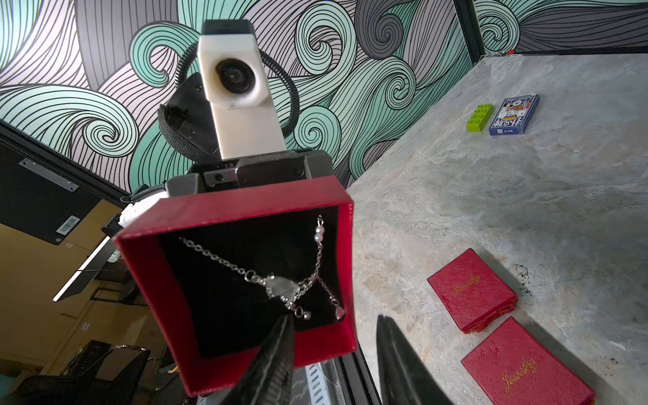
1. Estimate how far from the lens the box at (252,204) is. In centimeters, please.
The camera sees the box at (252,204) at a depth of 8.4 cm.
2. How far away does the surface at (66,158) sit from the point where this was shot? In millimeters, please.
Relative to the camera, the surface at (66,158) sits at a depth of 536 mm.
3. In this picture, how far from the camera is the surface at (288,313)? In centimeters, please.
The camera sees the surface at (288,313) at a depth of 11.3 cm.
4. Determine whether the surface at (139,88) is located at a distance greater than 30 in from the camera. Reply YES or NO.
NO
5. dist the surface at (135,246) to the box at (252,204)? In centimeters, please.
The box at (252,204) lies at a distance from the surface at (135,246) of about 4.0 cm.
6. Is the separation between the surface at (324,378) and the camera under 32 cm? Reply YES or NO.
NO
